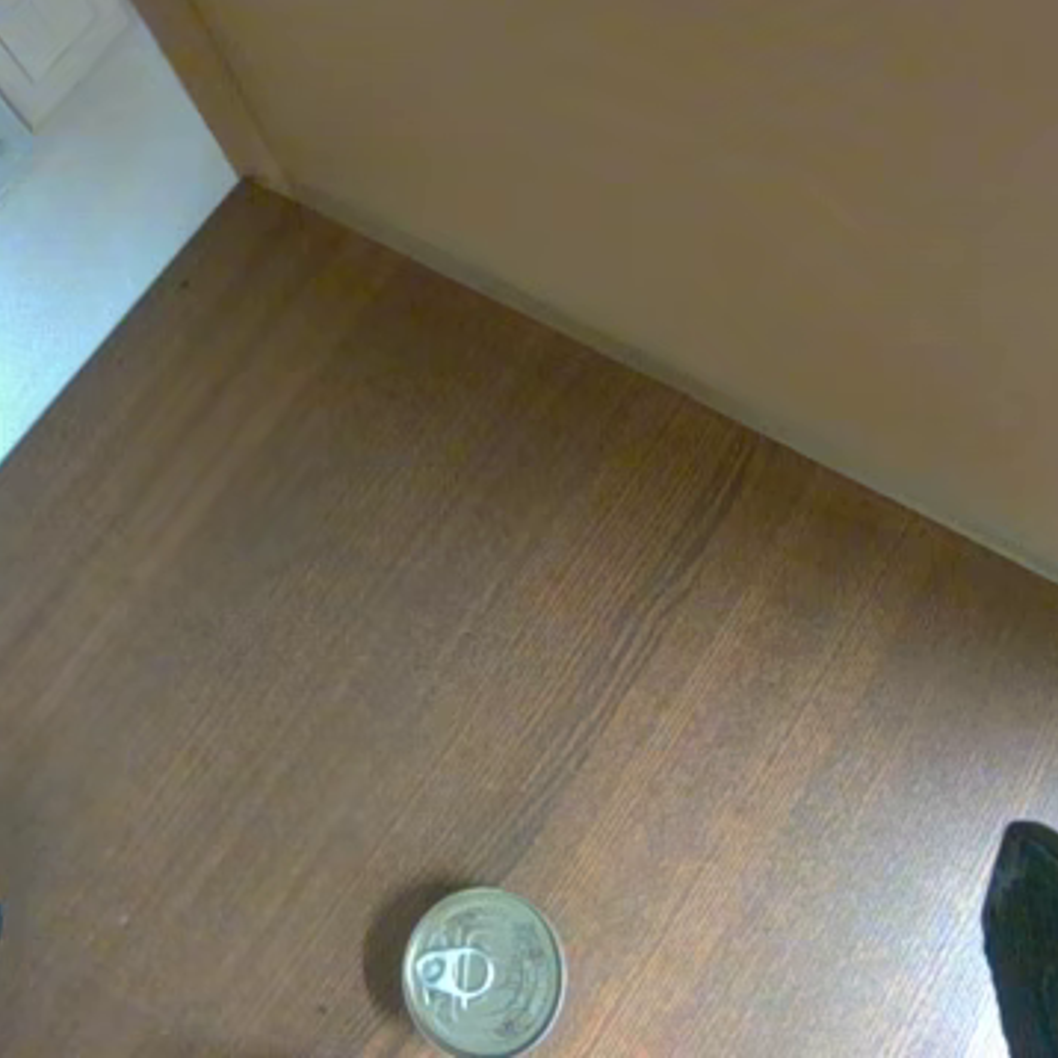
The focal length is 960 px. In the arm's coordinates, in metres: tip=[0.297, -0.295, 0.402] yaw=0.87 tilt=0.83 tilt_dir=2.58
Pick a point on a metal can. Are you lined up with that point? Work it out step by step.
Metal can: pixel (483, 973)
Where the gripper would land, going straight down: (618, 907)
Error right in the picture ≈ -0.063 m
Error up in the picture ≈ -0.029 m
Picture right, in the arm's axes = (cos(yaw), sin(yaw)) = (cos(0.87), sin(0.87)) = (0.645, 0.764)
Picture up, in the arm's axes = (-sin(yaw), cos(yaw)) = (-0.764, 0.645)
Move = error right * picture right + error up * picture up = -0.063 * (0.645, 0.764) + (-0.029) * (-0.764, 0.645) = (-0.018, -0.067) m
New position = tip + move = (0.297, -0.295) + (-0.018, -0.067) = (0.279, -0.362) m
Distance to move = sqrt((-0.018)^2 + (-0.067)^2) = 0.069 m
Lined up (within 0.02 m)? 0.069 >= 0.02, so no
